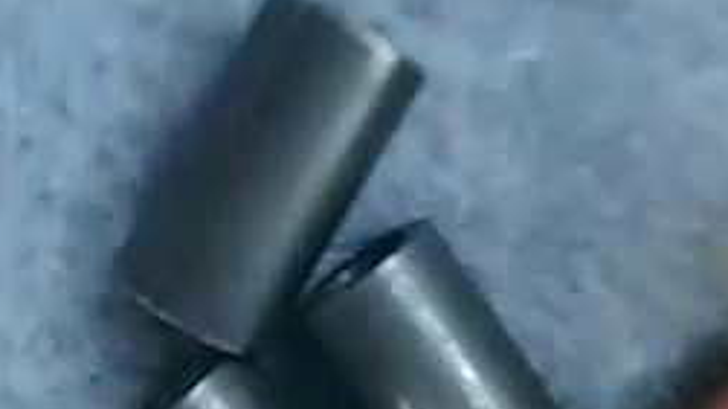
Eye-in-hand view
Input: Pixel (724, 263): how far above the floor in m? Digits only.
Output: 0.000
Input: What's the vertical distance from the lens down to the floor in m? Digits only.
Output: 0.140
